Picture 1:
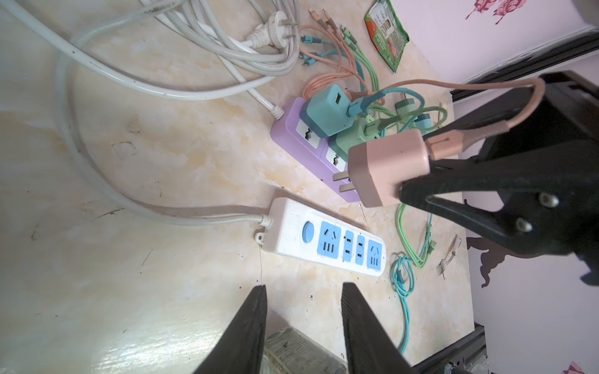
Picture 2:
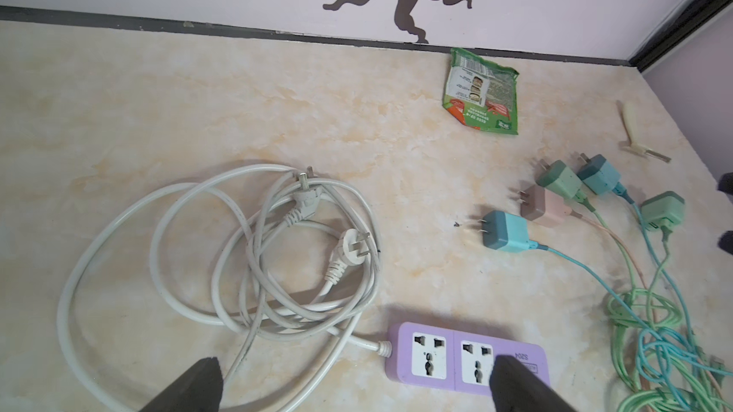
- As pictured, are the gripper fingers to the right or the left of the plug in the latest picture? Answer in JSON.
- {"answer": "left"}
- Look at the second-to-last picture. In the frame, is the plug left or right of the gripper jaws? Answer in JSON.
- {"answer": "right"}
